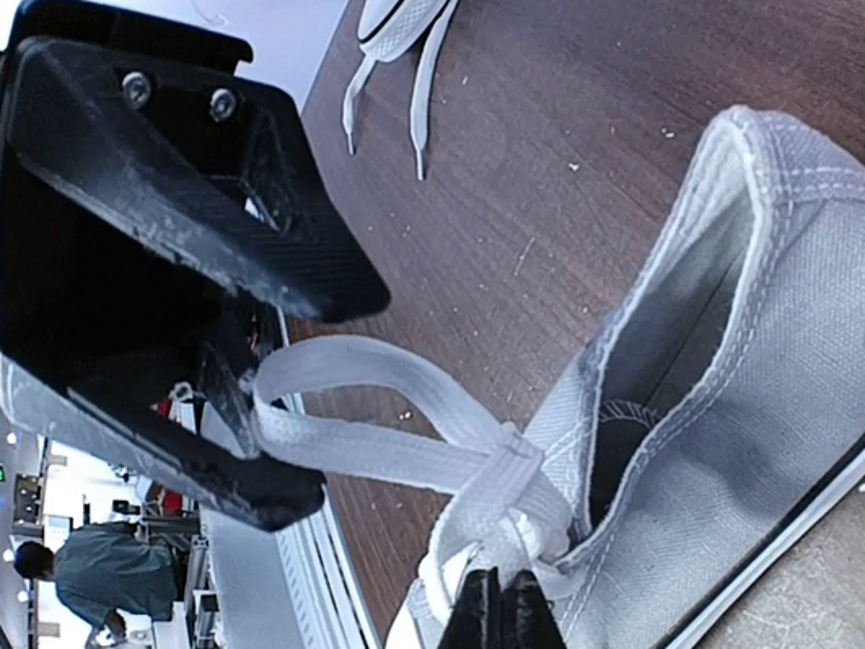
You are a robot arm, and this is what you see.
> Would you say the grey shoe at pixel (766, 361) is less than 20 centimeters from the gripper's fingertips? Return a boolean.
True
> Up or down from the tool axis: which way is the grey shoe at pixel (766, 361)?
Up
